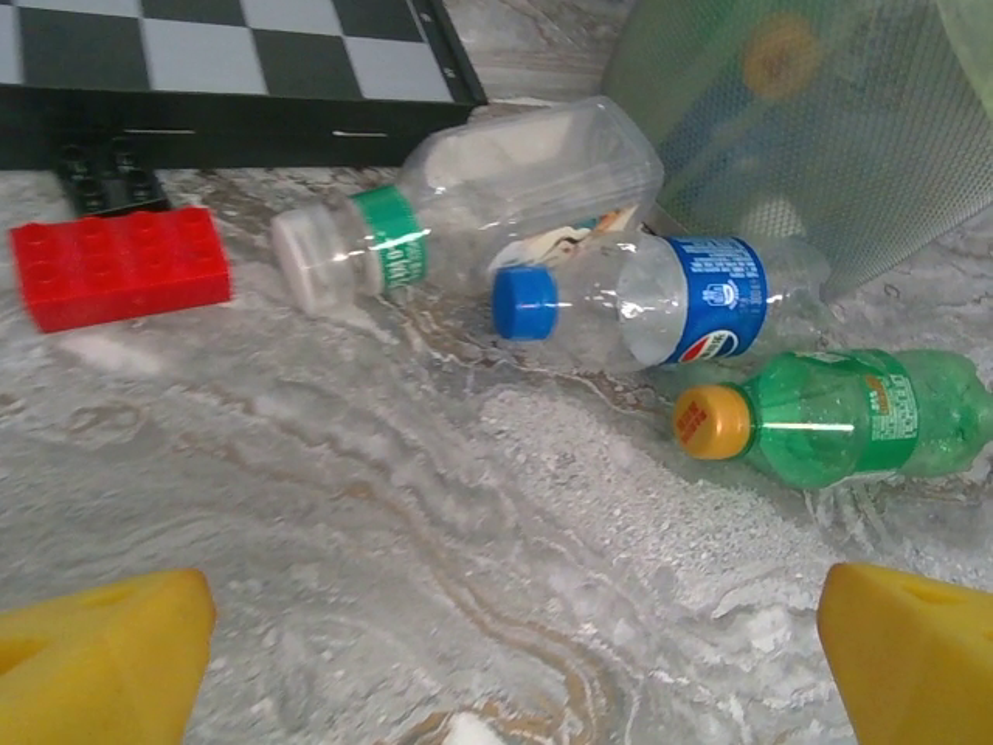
the red block above/below tool axis (wrist cam) (inches; count up as positive)	+0.6
remaining gripper advance to the red block (inches)	5.2
the red block lateral offset from the fingertips (inches; count right as positive)	-5.3
